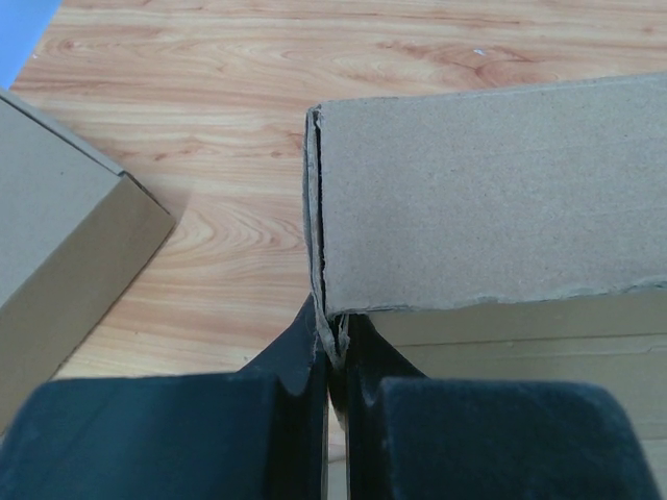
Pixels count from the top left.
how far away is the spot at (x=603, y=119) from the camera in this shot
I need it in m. 0.094
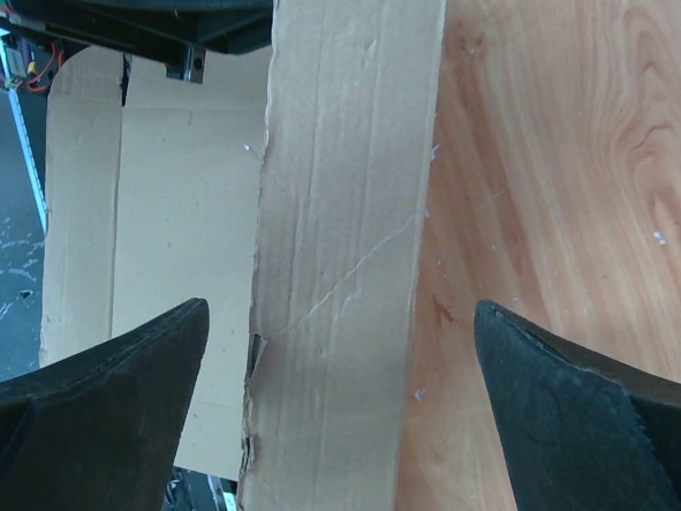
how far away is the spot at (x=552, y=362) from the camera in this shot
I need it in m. 0.094
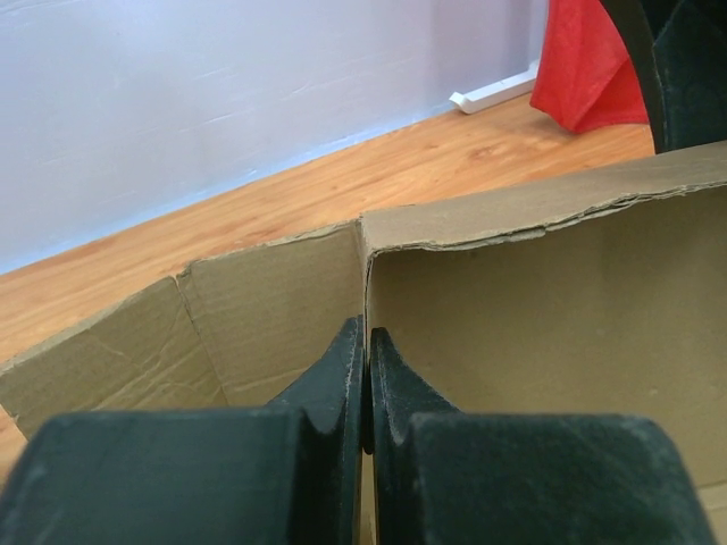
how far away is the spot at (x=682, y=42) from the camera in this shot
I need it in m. 0.164
